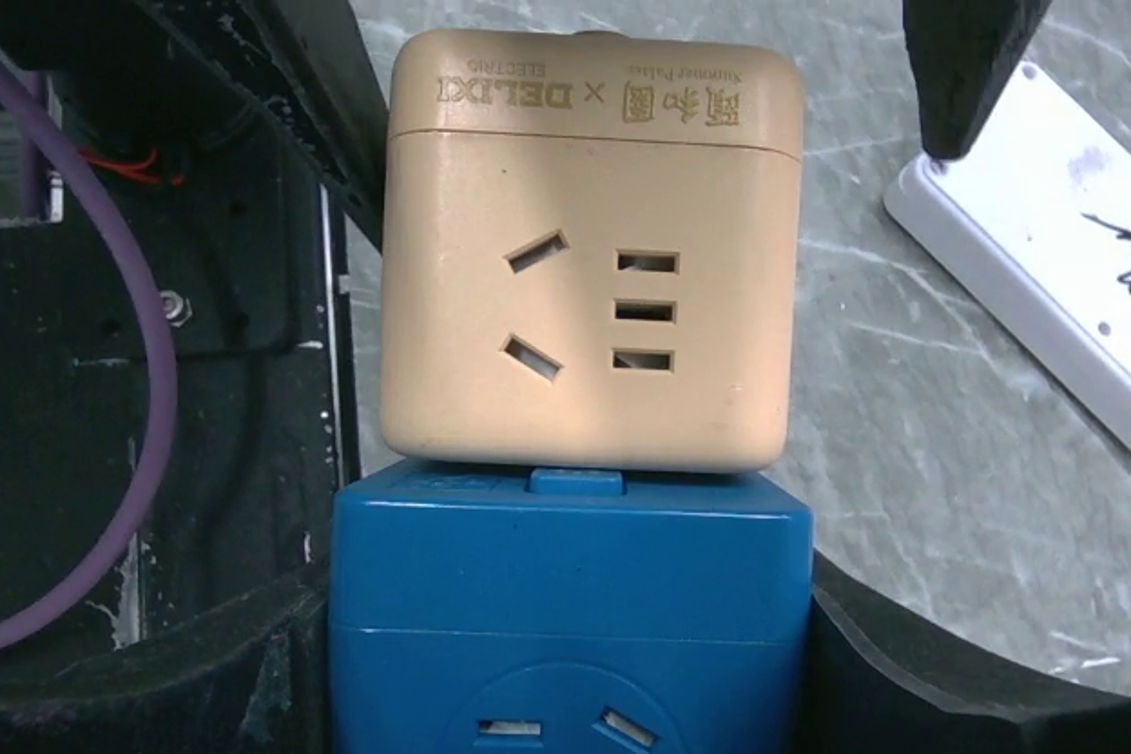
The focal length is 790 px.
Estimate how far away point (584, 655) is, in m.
0.09
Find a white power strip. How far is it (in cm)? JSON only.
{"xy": [1048, 222], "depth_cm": 29.5}
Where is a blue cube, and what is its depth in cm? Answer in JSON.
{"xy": [568, 606], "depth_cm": 9.3}
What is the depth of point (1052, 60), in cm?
34.8
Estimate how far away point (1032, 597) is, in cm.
30.0
